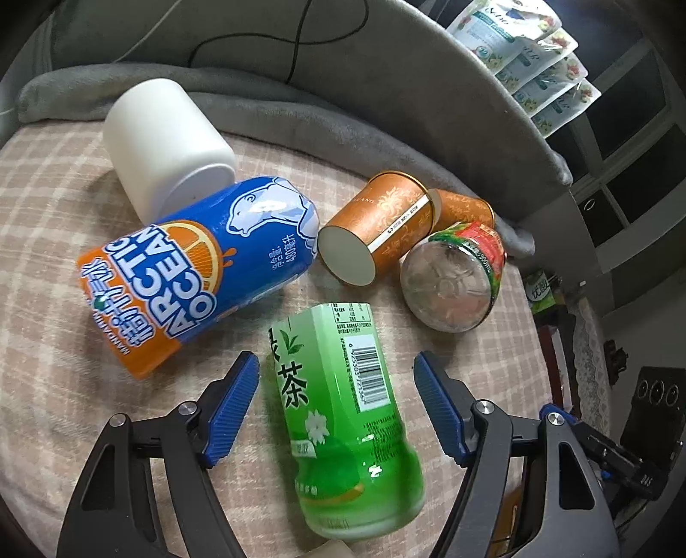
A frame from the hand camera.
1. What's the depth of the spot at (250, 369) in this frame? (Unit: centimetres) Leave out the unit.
10.6
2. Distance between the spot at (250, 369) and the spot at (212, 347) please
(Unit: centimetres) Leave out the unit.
4.5
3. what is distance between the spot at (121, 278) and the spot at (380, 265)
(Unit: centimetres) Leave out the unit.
14.6
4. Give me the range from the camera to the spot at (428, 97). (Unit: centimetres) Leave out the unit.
22.8
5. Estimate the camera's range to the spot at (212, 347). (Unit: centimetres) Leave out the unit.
13.6
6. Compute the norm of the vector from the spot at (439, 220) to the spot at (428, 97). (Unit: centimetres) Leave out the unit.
14.5
